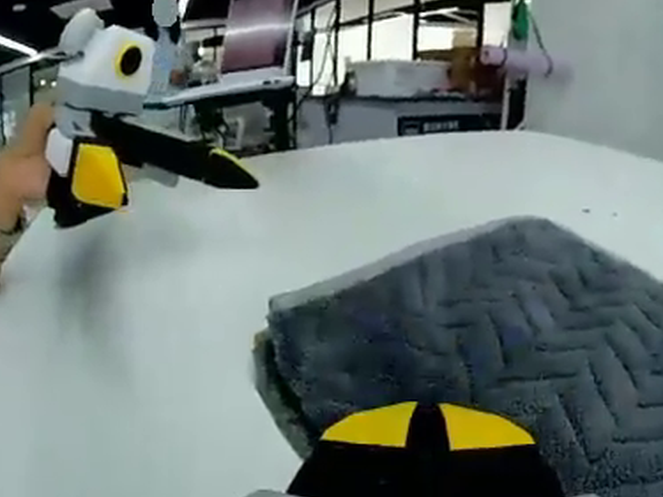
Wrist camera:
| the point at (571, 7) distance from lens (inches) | 70 |
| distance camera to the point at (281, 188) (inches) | 18 |
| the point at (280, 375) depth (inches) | 7 |
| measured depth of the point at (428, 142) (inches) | 28 |
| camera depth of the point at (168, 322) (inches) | 8 |
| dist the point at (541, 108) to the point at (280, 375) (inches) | 109 |
